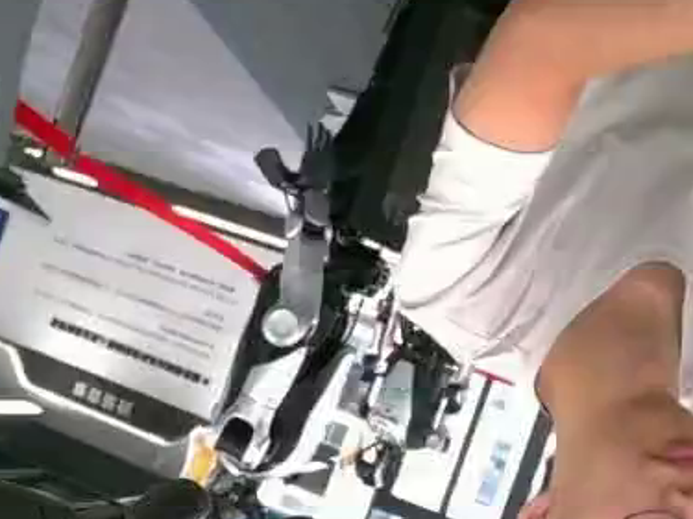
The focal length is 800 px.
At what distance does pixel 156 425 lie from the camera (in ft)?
22.871

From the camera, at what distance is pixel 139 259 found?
23.197 ft

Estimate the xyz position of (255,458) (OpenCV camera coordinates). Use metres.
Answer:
(-0.206, 0.453, 1.771)

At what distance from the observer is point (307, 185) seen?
188.4 centimetres

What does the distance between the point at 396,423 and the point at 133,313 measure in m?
3.727

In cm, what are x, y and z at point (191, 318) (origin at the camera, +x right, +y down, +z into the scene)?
(-138.3, 53.0, 701.8)

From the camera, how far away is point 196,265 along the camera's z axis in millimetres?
7026

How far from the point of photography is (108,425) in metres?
6.914

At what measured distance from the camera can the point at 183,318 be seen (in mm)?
7021

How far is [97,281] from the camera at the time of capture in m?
7.098

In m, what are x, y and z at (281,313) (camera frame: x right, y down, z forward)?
(-0.147, 0.122, 1.787)

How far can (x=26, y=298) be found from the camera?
7148 millimetres

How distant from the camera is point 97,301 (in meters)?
7.091
